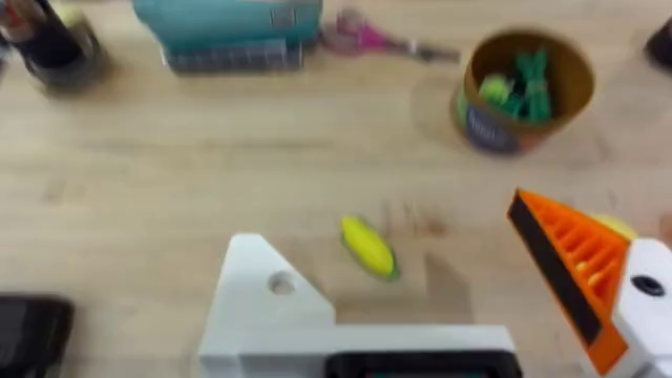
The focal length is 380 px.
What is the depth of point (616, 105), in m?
0.531
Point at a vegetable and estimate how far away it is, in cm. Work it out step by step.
Pixel: (366, 247)
Endpoints: (342, 216), (394, 279)
Span in the image = sqrt((394 - 342)^2 + (279 - 216)^2) = 82 px
Real span ≈ 9.7 cm
Depth = focal length * real span / span in the image = 380 * 9.7 / 82 = 45.0 cm
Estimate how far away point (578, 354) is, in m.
0.415
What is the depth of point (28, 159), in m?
0.513
